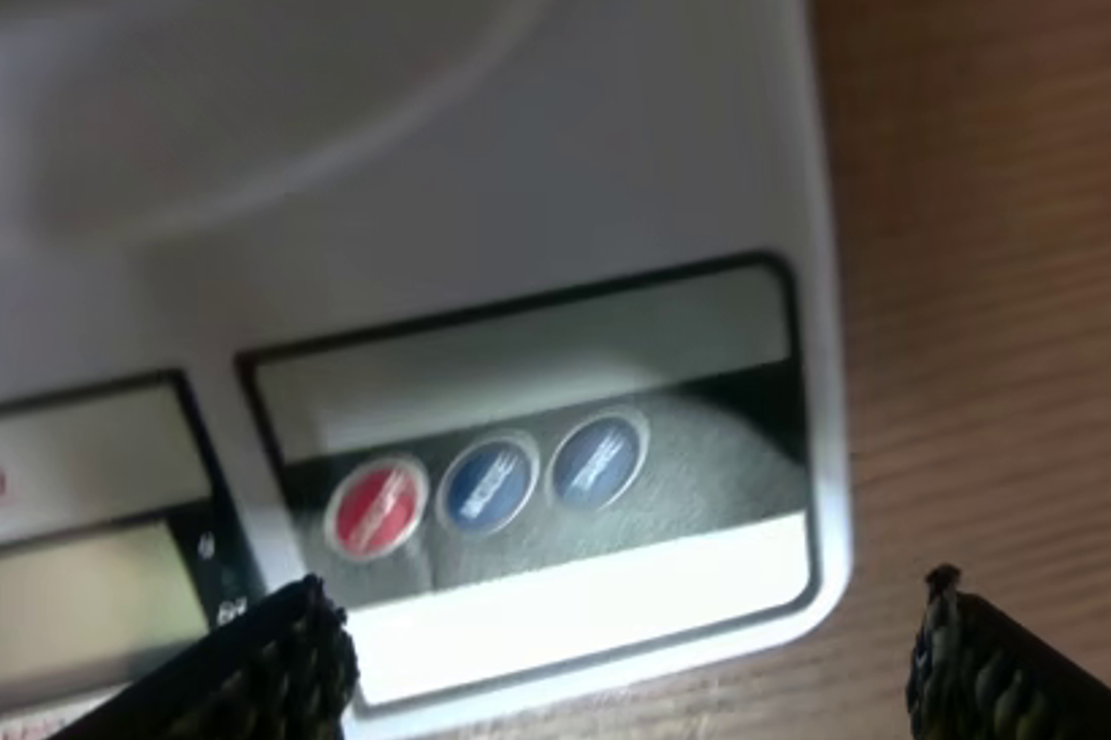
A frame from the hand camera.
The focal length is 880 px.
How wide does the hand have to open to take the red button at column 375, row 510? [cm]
1.2 cm
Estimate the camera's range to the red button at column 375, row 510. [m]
0.112 m
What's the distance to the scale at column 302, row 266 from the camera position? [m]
0.100 m
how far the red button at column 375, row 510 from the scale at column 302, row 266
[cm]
3.2 cm
